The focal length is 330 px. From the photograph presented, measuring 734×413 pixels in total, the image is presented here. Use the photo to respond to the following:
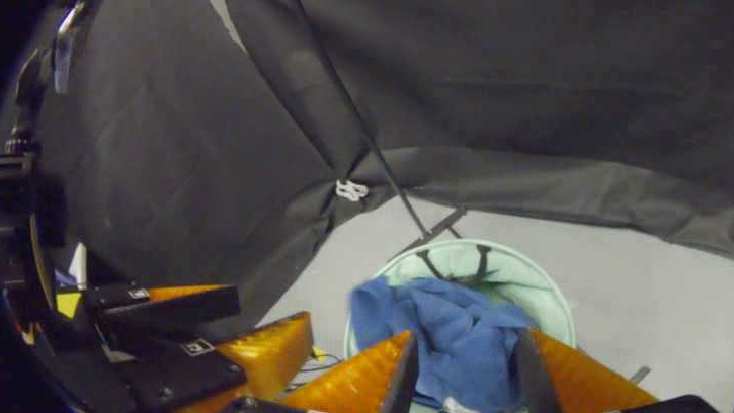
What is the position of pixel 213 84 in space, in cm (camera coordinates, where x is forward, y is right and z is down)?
(82.3, -48.9, -39.2)

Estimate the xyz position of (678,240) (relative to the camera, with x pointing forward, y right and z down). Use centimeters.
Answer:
(66.3, 96.9, 12.7)

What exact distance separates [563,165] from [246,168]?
3.247 feet

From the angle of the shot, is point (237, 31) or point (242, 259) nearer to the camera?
point (237, 31)

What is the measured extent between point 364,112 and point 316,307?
2.355ft

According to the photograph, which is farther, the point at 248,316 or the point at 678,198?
the point at 248,316

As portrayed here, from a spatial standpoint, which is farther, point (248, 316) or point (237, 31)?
point (248, 316)

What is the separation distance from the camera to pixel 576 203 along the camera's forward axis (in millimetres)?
819

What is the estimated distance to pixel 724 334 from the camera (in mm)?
399

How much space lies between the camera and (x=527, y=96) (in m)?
0.60

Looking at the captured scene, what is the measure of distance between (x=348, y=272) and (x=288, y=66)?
2.438 feet

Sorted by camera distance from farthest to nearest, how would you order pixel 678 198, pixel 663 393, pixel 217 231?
pixel 217 231 > pixel 678 198 > pixel 663 393

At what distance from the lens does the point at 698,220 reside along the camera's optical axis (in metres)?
0.60

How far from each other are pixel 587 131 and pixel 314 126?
2.586 ft

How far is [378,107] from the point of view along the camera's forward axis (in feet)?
2.85

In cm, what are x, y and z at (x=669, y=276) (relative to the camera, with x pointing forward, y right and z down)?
(60.8, 85.5, 24.4)

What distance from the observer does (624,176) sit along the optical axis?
692mm

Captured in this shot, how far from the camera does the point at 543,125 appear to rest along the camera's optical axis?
652 millimetres

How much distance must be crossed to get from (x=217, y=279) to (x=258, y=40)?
3.258 ft

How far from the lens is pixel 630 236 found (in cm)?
74.7

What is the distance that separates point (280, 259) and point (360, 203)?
1.341ft

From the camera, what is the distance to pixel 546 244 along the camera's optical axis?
876mm

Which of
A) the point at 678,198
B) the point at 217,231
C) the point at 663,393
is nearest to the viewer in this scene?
the point at 663,393
